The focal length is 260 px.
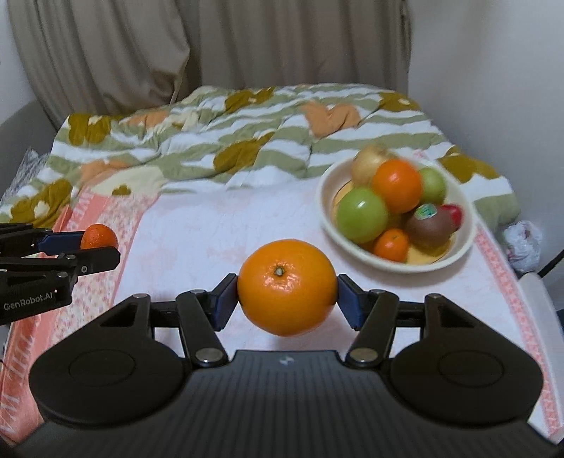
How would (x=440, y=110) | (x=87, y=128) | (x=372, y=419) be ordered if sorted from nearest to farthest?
(x=372, y=419), (x=87, y=128), (x=440, y=110)

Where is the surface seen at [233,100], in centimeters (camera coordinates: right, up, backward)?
(-22.7, 50.8, -106.6)

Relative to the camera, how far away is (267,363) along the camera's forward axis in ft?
0.181

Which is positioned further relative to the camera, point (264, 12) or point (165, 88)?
point (165, 88)

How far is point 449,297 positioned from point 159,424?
0.278 metres

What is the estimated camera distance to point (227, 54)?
3.752 ft

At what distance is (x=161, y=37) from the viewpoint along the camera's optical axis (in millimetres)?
921

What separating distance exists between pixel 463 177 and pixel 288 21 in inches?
43.20

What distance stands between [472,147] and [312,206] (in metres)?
0.855

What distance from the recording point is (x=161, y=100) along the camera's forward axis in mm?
1203

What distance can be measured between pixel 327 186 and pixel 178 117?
91.5cm

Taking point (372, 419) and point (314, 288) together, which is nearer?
point (372, 419)

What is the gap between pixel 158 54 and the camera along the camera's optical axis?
3.194 feet

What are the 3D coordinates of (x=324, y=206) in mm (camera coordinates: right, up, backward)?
(45, 11, -298)

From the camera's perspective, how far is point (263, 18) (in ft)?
3.348

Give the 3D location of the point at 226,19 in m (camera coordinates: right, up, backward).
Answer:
(-0.288, 0.969, -1.003)

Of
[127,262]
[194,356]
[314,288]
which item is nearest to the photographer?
[194,356]

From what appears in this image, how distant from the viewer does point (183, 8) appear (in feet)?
2.936

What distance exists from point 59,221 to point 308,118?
0.748m

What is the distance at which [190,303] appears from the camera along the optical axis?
0.288 ft

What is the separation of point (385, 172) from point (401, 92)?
125.3cm

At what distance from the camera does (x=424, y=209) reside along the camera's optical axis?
9.88 inches
